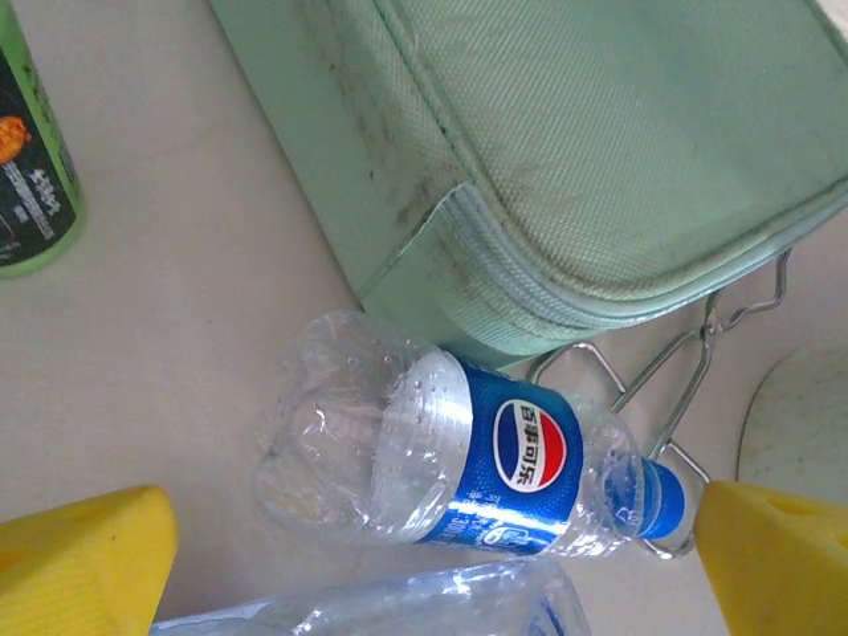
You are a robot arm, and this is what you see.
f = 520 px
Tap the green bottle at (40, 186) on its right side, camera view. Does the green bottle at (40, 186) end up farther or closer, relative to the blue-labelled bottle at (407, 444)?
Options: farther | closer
farther
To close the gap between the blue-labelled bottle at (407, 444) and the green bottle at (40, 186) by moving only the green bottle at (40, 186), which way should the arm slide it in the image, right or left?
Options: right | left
right
